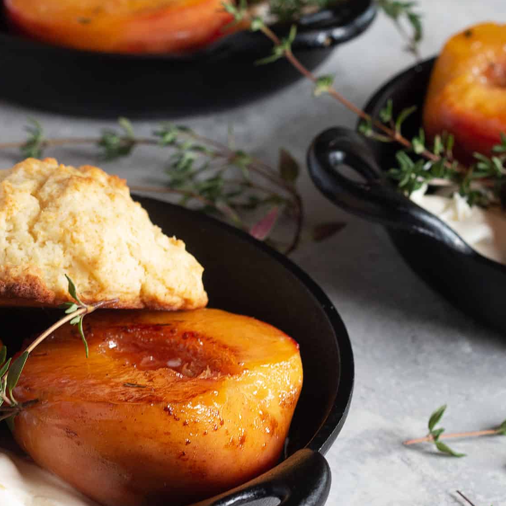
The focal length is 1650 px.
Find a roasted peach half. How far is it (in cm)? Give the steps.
Pixel: (159, 406)
Edge pixels: (13, 425), (300, 387)
Span in pixels = √((300 − 13)² + (425 − 387)²) = 290 px
True span ≈ 6.0 cm
Distance = focal length × true span ÷ span in pixels = 1650 × 6.0 ÷ 290 = 34.1 cm
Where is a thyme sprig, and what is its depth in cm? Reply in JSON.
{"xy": [184, 170], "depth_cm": 48.7}
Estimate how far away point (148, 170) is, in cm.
50.3
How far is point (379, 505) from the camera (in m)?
0.387
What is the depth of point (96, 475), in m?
0.340
